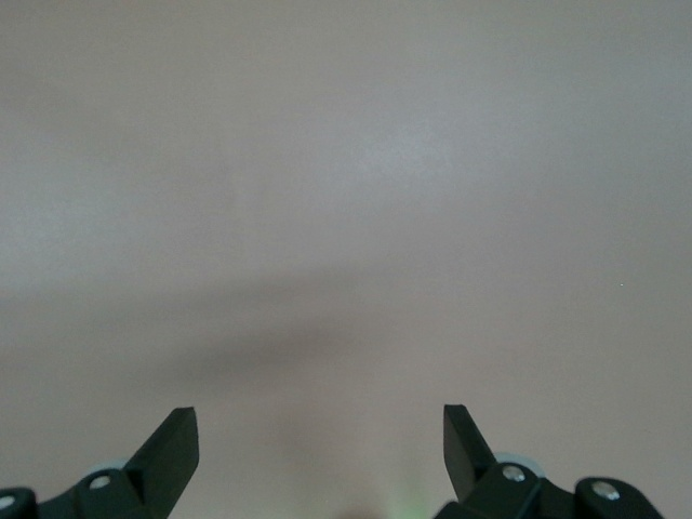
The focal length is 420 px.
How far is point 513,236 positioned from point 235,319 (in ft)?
1.47

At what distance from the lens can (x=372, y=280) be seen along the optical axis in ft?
2.12

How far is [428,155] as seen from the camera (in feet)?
2.03

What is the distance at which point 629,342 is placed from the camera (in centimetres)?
65.2

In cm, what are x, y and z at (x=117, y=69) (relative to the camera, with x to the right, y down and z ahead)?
(-34.0, -28.1, 60.8)

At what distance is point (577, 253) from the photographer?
63.5 centimetres

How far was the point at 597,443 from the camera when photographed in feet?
2.21

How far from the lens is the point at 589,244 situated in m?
0.63

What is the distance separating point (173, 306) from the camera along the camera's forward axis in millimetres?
654

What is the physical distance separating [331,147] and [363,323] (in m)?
0.27

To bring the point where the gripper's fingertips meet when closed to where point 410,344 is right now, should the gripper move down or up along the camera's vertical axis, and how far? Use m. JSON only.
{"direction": "down", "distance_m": 0.071}

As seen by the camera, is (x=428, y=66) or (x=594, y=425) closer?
(x=428, y=66)

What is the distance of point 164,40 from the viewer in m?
0.60

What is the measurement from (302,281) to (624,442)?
0.58m

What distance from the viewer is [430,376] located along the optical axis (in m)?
0.66

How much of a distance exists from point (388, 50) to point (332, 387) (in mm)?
518

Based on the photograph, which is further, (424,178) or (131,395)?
(131,395)

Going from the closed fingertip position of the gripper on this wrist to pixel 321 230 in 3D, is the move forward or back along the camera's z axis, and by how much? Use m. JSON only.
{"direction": "forward", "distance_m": 0.472}

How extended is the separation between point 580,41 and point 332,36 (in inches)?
13.99

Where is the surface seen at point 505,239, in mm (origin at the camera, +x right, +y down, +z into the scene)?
(238, -33, 634)

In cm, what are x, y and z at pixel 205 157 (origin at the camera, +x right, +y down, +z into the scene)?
(-21.3, -15.5, 62.3)

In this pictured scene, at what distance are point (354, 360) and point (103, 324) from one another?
40.2 cm

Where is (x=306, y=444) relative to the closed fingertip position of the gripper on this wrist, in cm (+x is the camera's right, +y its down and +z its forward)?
(-5.8, 24.1, 51.8)

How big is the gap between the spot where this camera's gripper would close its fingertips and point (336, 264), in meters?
0.48

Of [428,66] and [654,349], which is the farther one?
[654,349]
